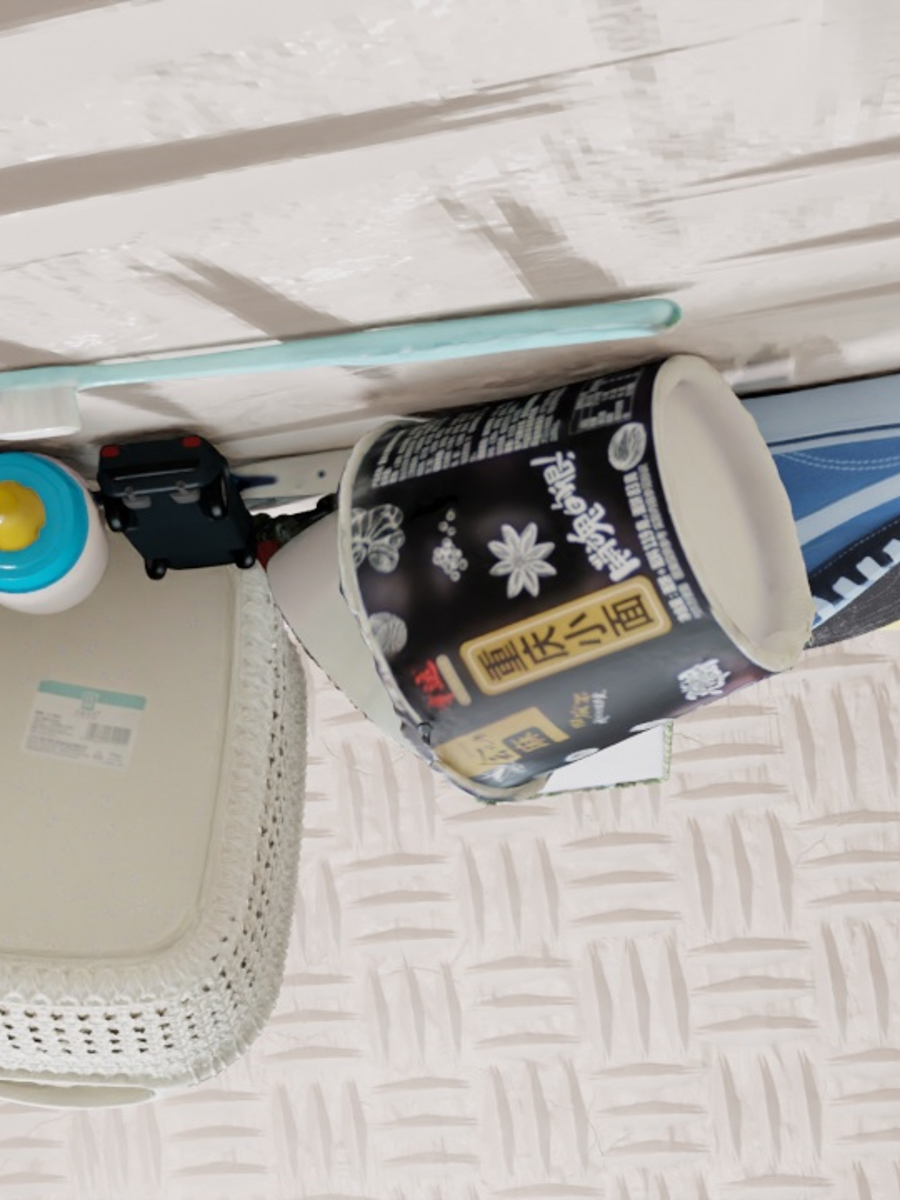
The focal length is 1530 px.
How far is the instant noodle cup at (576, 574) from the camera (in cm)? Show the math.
Opposite edges: (364, 637), (776, 468)
Actual size ~ 14.6 cm
Size in the image = sqrt((776 - 364)**2 + (637 - 468)**2) = 445 px
Distance from the camera = focal length * actual size / size in the image = 1530 * 14.6 / 445 = 50.2 cm
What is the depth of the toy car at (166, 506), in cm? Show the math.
Opposite edges: (102, 512), (250, 512)
Actual size ~ 5.3 cm
Size in the image = 250 - 102 = 148 px
Distance from the camera = focal length * actual size / size in the image = 1530 * 5.3 / 148 = 54.8 cm
